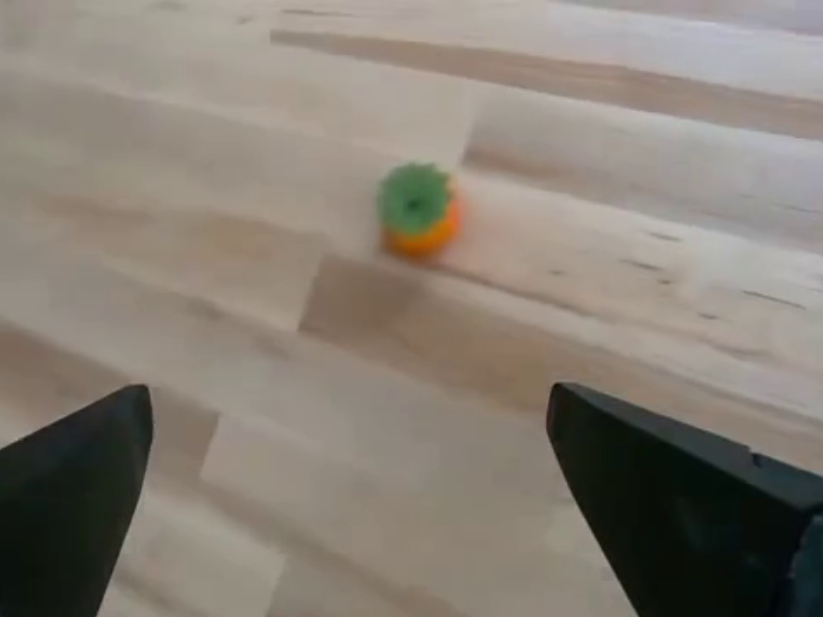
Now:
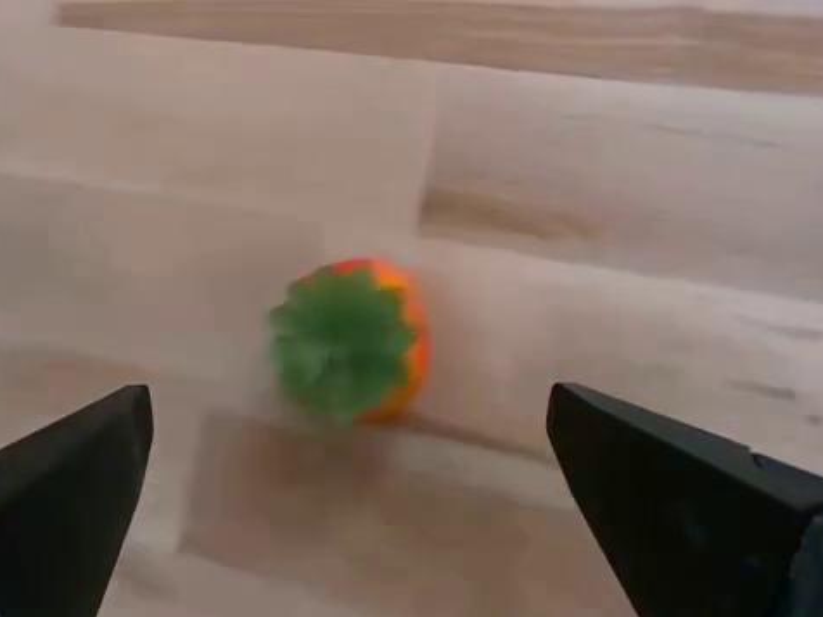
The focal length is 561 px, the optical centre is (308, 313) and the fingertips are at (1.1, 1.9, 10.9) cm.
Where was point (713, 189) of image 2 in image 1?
[632, 159]
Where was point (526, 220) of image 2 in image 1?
[526, 168]
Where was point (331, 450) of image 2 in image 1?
[396, 279]
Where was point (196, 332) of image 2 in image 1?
[321, 209]
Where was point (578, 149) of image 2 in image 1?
[559, 133]
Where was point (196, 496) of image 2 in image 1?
[312, 301]
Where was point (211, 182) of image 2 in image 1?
[340, 130]
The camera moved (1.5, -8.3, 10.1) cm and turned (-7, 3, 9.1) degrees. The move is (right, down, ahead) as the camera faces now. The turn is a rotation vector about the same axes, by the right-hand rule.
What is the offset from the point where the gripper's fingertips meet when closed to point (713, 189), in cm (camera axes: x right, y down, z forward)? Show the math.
In image 1: (632, 159)
Lens distortion: small
With the camera's turn undone = (632, 159) rotated by (7, -3, -9.1) degrees = (574, 39)
Shift in y = 39 - 189 = -150 px
Pixels from centre = 39 - 313 = -274 px
Depth = (focal length * move down - pixels from centre * move ahead) / shift = (561 * (-8.3) - (-274) * 10.1) / (-150) = (-4656.3 - (-2767.4)) / (-150) = -1888.9 / (-150) = 12.6 cm
Right of the camera = (x - centre x) * depth / focal length = (713 - 308) * 12.6 / 561 = 9.1 cm
Down from the camera = (y - centre y) * depth / focal length = (189 - 313) * 12.6 / 561 = -2.8 cm
From the fingertips = (right, down, depth) - fingertips = (9.1, -2.8, 12.6) - (1.1, 1.9, 10.9) = (8.0, -4.7, 1.7) cm
Is that point where the fingertips would close? no
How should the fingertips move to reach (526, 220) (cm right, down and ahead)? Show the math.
In image 1: (526, 168)
Lens distortion: small
With the camera's turn undone = (526, 168) rotated by (7, -3, -9.1) degrees = (470, 64)
Shift in y = 64 - 220 = -156 px
Pixels from centre = 64 - 313 = -249 px
Depth = (focal length * move down - pixels from centre * move ahead) / shift = (561 * (-8.3) - (-249) * 10.1) / (-156) = (-4656.3 - (-2514.9)) / (-156) = -2141.4 / (-156) = 13.7 cm
Right of the camera = (x - centre x) * depth / focal length = (526 - 308) * 13.7 / 561 = 5.3 cm
Down from the camera = (y - centre y) * depth / focal length = (220 - 313) * 13.7 / 561 = -2.3 cm
From the fingertips = (right, down, depth) - fingertips = (5.3, -2.3, 13.7) - (1.1, 1.9, 10.9) = (4.2, -4.2, 2.8) cm
Is that point where the fingertips would close? no
